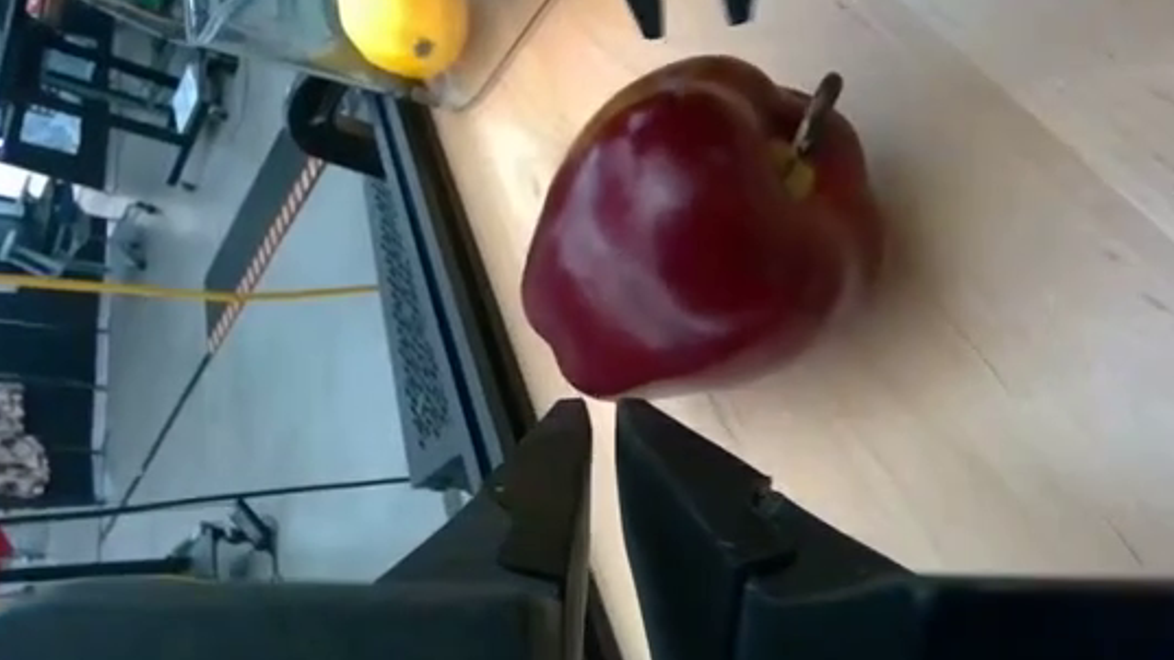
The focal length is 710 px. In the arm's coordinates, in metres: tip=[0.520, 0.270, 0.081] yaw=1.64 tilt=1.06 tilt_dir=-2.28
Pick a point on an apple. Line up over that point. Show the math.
Apple: at (707, 245)
Spot straight below the gripper: (874, 456)
Offset right in the picture ~ 0.005 m, after correcting for the viewing angle (in raw pixels, the point is left of the landing spot)
Offset up in the picture ~ 0.034 m
Picture right, in the arm's axes = (cos(yaw), sin(yaw)) = (cos(1.64), sin(1.64)) = (-0.069, 0.998)
Picture up, in the arm's axes = (-sin(yaw), cos(yaw)) = (-0.998, -0.069)
Move = offset right * picture right + offset up * picture up = 0.005 * (-0.069, 0.998) + 0.034 * (-0.998, -0.069) = (-0.034, 0.003) m
New position = tip + move = (0.520, 0.270) + (-0.034, 0.003) = (0.486, 0.273) m
Distance to move = sqrt((-0.034)**2 + 0.003**2) = 0.034 m
Lined up already (within 0.02 m)? 0.034 >= 0.02, so no
